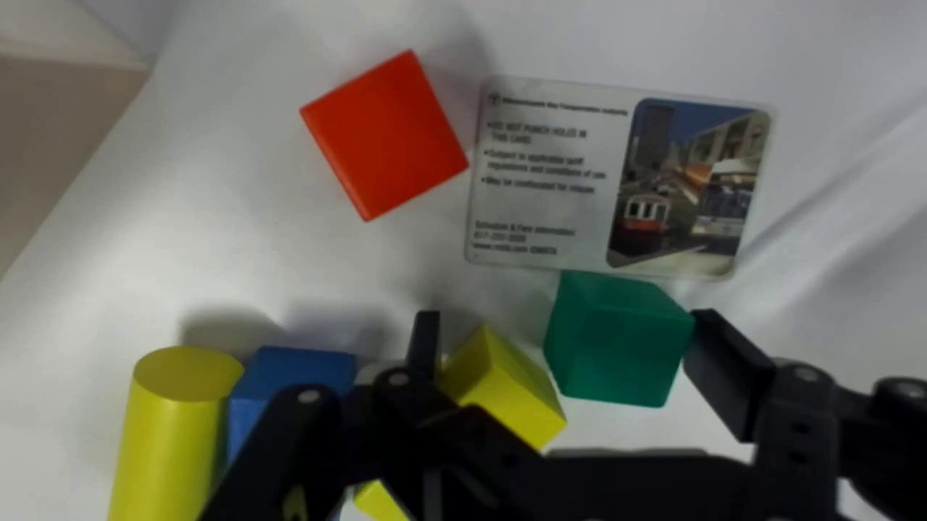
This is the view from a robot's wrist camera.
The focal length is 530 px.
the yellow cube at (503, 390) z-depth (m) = 0.14
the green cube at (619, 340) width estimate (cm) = 4
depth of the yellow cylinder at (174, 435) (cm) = 14
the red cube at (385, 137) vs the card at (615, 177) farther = card
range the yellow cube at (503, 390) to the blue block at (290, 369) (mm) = 62
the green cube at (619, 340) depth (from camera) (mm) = 140
